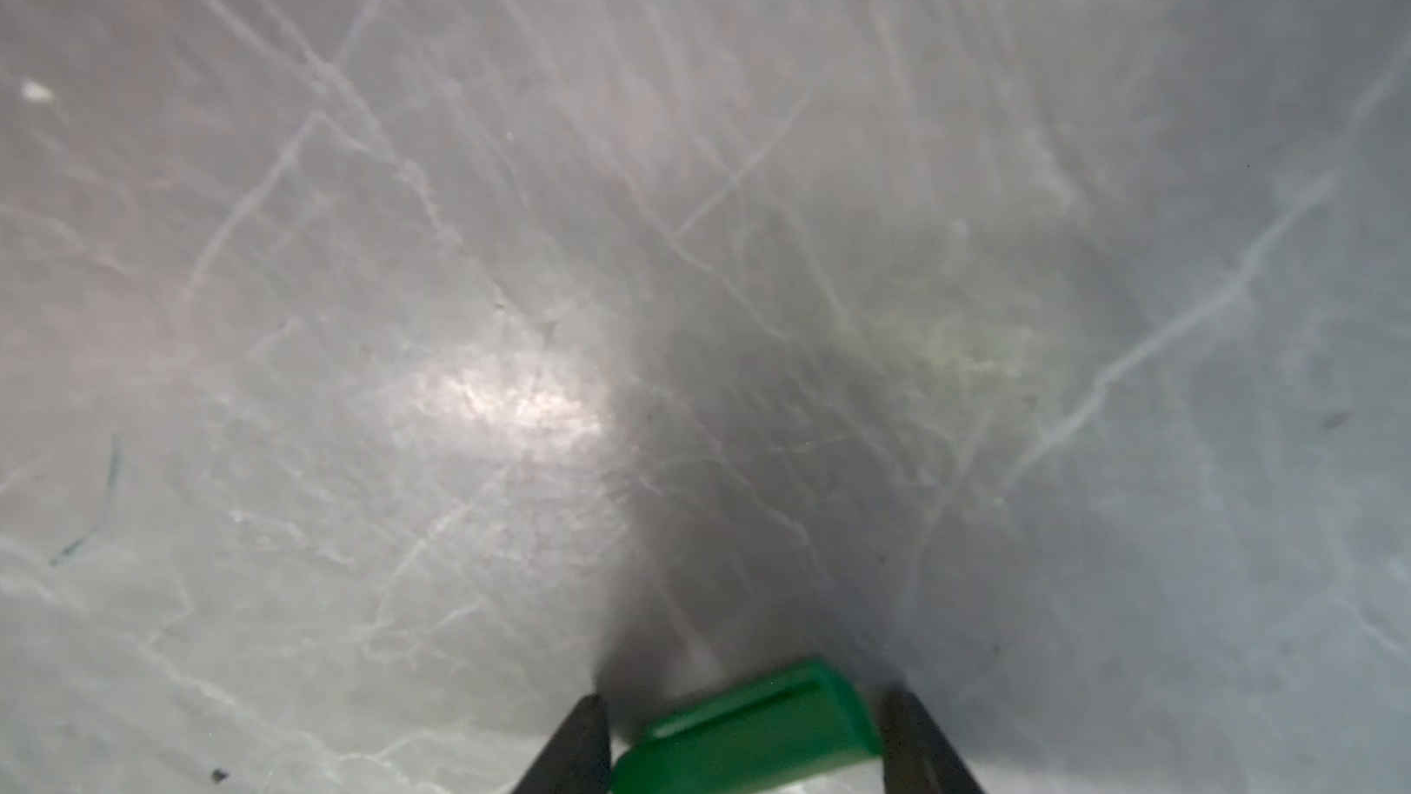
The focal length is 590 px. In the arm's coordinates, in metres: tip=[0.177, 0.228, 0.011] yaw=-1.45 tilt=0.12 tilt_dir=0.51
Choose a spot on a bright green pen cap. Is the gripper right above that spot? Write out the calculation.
Bright green pen cap: at (743, 743)
Going straight down, the gripper lands at: (749, 727)
Offset right in the image ≈ 0.000 m
Offset up in the image ≈ 0.001 m
Image right, in the arm's axes = (cos(yaw), sin(yaw)) = (cos(-1.45), sin(-1.45)) = (0.121, -0.993)
Image up, in the arm's axes = (-sin(yaw), cos(yaw)) = (0.993, 0.121)
Move = offset right × image right + offset up × image up = 0.000 × (0.121, -0.993) + 0.001 × (0.993, 0.121) = (0.001, 0.000) m
Goal = tip + move = (0.177, 0.228) + (0.001, 0.000) = (0.178, 0.228) m
Length of the move = √(0.001² + 0.000²) = 0.001 m
Lined up (within 0.02 m)? 0.001 < 0.02, so yes
